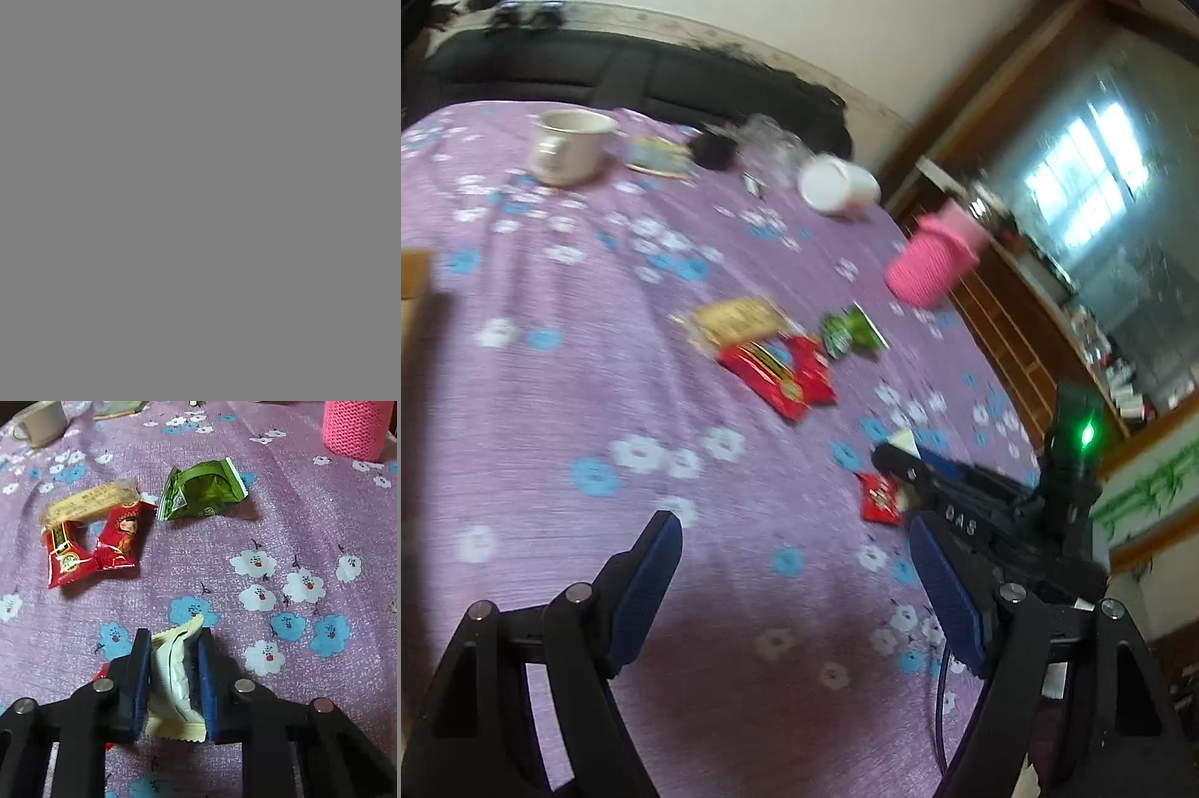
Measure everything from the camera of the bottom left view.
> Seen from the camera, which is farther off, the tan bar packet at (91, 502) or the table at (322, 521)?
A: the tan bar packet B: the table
A
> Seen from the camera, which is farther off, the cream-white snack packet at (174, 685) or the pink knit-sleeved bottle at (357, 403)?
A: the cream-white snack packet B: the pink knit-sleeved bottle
B
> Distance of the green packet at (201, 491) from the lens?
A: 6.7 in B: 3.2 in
A
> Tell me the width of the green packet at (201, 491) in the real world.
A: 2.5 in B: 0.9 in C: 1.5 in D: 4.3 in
C
